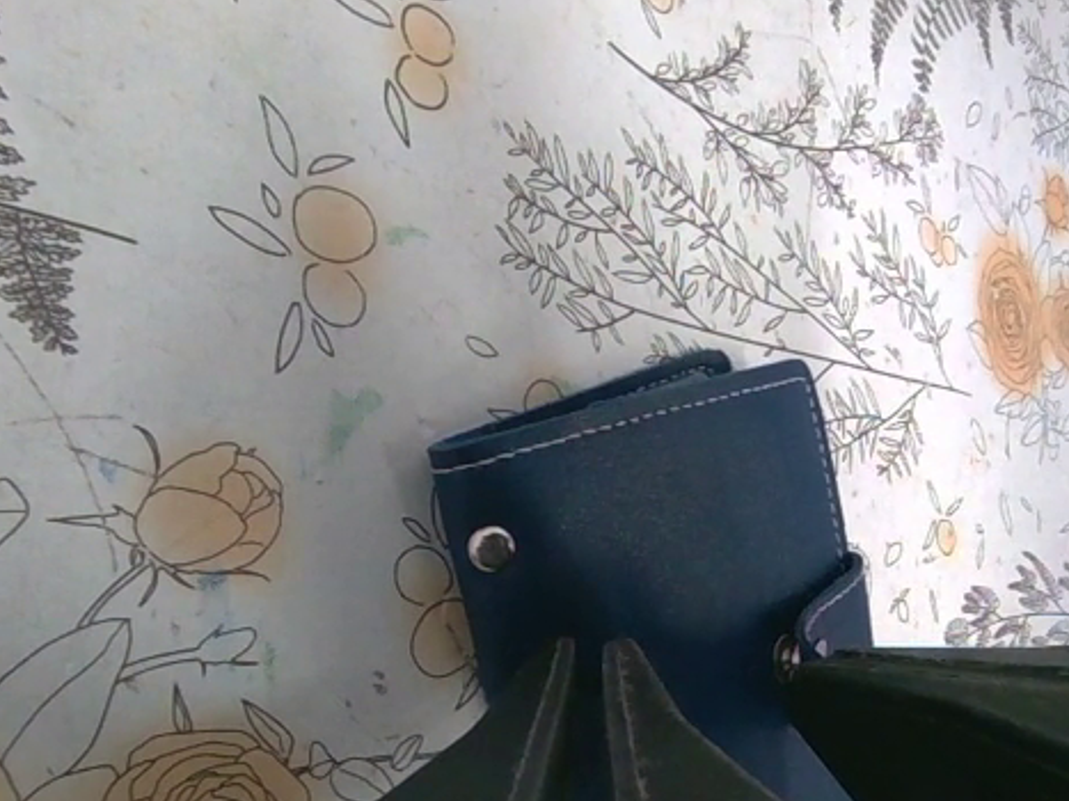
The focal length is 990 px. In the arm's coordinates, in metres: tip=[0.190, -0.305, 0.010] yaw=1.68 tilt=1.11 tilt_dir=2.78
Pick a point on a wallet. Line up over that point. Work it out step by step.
Wallet: pixel (642, 502)
Spot straight below the gripper: (587, 660)
Gap right in the picture ≈ 0.012 m
Gap up in the picture ≈ 0.025 m
Picture right, in the arm's axes = (cos(yaw), sin(yaw)) = (cos(1.68), sin(1.68)) = (-0.109, 0.994)
Picture up, in the arm's axes = (-sin(yaw), cos(yaw)) = (-0.994, -0.109)
Move = gap right × picture right + gap up × picture up = 0.012 × (-0.109, 0.994) + 0.025 × (-0.994, -0.109) = (-0.026, 0.009) m
Target = tip + move = (0.190, -0.305) + (-0.026, 0.009) = (0.164, -0.296) m
Length of the move = √((-0.026)² + 0.009²) = 0.028 m
Lined up before moving (within 0.02 m)? 0.028 ≥ 0.02, so no
